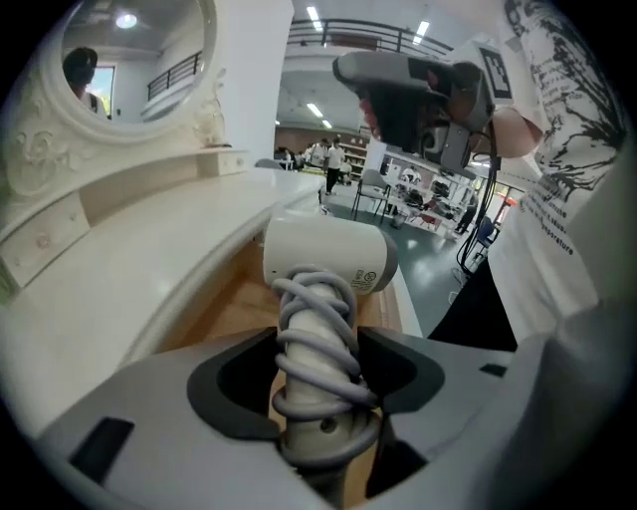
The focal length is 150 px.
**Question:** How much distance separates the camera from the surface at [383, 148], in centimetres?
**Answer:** around 197.3 cm

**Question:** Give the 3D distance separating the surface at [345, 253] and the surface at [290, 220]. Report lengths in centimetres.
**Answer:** around 4.6 cm

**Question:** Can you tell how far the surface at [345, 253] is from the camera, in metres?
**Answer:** around 0.107 m

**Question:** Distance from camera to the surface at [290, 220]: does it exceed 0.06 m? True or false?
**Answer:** true

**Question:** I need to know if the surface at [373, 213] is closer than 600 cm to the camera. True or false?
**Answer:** true

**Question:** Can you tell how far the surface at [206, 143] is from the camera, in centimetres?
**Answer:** around 37.8 cm

